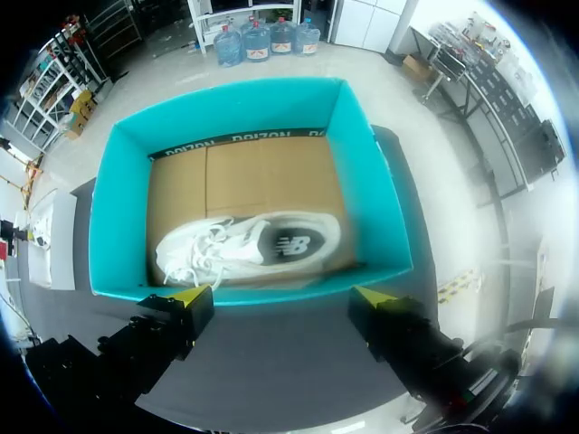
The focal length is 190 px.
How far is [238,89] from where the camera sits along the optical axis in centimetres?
23.1

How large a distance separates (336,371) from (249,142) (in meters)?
0.487

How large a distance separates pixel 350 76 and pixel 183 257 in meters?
2.172

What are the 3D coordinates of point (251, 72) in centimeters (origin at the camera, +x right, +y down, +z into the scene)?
(-31.6, -146.0, 147.4)

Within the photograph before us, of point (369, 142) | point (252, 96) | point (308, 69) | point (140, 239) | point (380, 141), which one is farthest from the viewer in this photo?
point (308, 69)

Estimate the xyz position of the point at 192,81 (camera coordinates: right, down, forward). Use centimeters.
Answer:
(-96.5, -145.3, 145.8)

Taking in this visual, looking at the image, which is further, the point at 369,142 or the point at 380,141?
the point at 380,141

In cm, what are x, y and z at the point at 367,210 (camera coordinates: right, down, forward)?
(12.1, -1.3, 25.6)

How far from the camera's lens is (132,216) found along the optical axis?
0.271 meters

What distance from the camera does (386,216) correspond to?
207mm

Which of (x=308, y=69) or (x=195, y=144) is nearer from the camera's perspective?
(x=195, y=144)

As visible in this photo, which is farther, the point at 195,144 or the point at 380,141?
the point at 380,141

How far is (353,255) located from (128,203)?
1.351 feet

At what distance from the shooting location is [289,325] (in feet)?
0.957

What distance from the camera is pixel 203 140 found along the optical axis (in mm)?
334

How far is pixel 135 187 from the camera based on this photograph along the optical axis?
0.928 feet

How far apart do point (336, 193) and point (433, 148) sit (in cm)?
178.2

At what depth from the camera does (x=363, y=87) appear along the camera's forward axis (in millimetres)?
1468

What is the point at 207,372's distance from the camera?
26.1 centimetres

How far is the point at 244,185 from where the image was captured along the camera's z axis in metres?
0.340

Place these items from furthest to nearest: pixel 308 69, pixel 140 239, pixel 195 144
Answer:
pixel 308 69 → pixel 195 144 → pixel 140 239

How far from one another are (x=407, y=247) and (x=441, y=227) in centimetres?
149.8

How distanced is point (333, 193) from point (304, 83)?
19.9 cm
